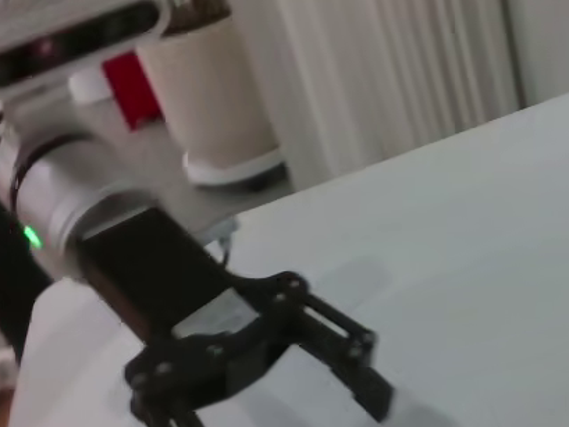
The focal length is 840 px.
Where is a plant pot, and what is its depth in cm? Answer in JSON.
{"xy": [201, 75], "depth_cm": 235.7}
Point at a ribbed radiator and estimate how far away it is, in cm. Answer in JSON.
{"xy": [380, 47], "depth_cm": 166.1}
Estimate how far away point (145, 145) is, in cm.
311.3
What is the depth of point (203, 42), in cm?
229.7
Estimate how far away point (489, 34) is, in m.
1.623
